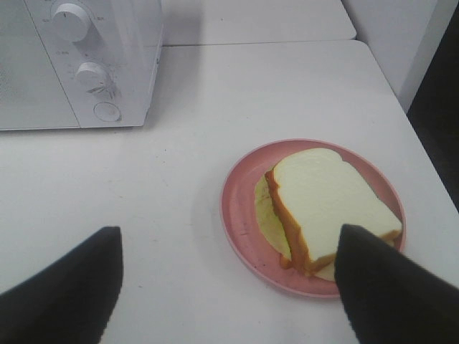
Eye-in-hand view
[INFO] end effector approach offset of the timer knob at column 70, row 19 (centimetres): 32
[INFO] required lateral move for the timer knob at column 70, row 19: left
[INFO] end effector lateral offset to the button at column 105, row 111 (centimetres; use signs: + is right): -16
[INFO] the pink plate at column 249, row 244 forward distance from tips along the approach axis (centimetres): 25
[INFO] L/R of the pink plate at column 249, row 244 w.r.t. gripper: right
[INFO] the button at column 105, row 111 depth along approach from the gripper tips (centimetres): 40
